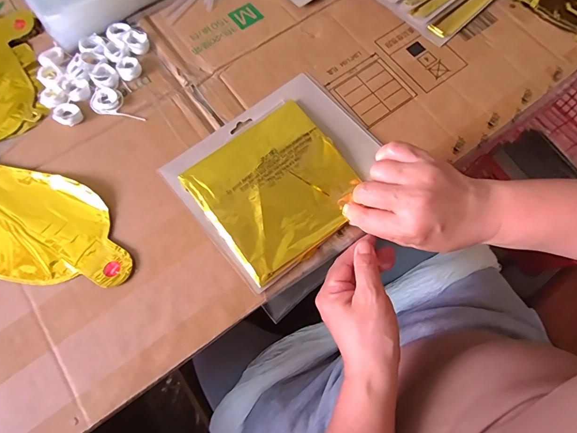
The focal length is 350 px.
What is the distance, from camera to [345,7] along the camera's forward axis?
0.432m

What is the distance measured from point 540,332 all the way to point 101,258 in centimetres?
47.8

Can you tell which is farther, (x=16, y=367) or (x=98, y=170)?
(x=98, y=170)

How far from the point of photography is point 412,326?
0.418m

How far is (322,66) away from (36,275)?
364 millimetres

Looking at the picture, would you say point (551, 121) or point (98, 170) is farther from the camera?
point (551, 121)

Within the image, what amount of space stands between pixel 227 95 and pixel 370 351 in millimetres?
303

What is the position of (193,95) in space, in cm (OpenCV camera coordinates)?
(-10.7, -13.7, 40.1)

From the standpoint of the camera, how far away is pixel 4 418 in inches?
11.93

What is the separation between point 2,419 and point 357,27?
530 millimetres

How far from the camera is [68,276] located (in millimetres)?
334

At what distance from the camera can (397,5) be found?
0.410 metres

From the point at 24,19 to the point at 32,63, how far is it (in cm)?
6.7

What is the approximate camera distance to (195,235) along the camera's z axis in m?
0.343

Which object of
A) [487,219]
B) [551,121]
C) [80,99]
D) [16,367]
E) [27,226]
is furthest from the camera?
[551,121]

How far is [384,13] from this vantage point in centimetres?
42.6

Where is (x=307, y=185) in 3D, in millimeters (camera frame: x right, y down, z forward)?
(19, -31, 350)

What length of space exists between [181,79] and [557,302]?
672 mm

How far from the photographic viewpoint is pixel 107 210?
1.145 feet

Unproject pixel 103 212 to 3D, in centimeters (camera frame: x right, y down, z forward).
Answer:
(-18.0, -0.4, 34.7)

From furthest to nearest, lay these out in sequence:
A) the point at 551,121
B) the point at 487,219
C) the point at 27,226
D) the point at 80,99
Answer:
1. the point at 551,121
2. the point at 80,99
3. the point at 27,226
4. the point at 487,219

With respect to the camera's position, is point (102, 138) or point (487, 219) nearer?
point (487, 219)

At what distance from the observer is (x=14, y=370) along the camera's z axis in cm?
31.3
